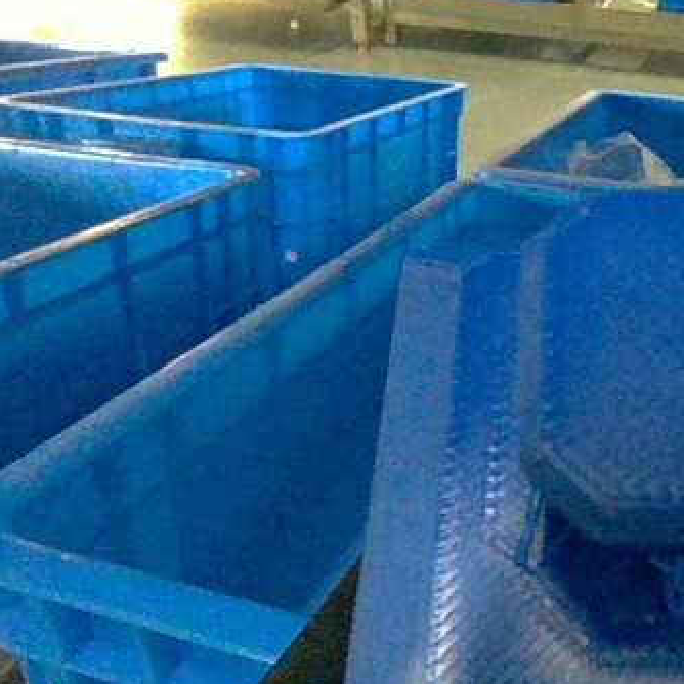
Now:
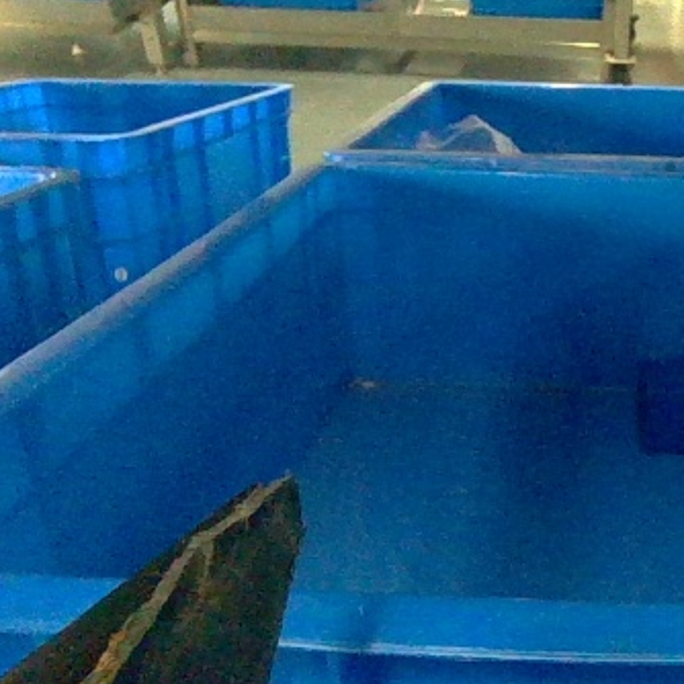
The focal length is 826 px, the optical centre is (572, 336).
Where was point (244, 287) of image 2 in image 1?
[376, 301]
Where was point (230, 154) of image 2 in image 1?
[400, 150]
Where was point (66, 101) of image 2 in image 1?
[271, 85]
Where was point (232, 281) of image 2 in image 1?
[365, 296]
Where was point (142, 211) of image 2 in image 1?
[314, 203]
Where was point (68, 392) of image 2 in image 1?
[205, 397]
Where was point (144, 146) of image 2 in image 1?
[322, 143]
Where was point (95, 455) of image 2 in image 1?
[222, 450]
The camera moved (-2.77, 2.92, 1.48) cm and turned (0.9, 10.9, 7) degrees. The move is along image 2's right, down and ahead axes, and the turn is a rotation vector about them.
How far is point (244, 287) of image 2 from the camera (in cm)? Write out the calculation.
Same point in image 1: (376, 301)
Lens distortion: small
With the camera's turn undone = (376, 301) rotated by (-0.9, -10.9, -7) degrees = (198, 348)
Disparity in y = 348 − 287 = 61 px
Pixels from centre = 348 − 336 = 12 px
Depth = (focal length × move down − pixels from centre × move ahead) ÷ disparity = (826 × 2.92 − 12 × 1.48) ÷ 61 = (2411.92 − 17.76) ÷ 61 = 2394.16 ÷ 61 = 39.2 cm
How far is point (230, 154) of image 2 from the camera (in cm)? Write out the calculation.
Same point in image 1: (400, 150)
Lens distortion: small
With the camera's turn undone = (400, 150) rotated by (-0.9, -10.9, -7) degrees = (206, 186)
Disparity in y = 186 − 154 = 32 px
Pixels from centre = 186 − 336 = -150 px
Depth = (focal length × move down − pixels from centre × move ahead) ÷ disparity = (826 × 2.92 − (-150) × 1.48) ÷ 32 = (2411.92 − (-222)) ÷ 32 = 2633.92 ÷ 32 = 82.3 cm
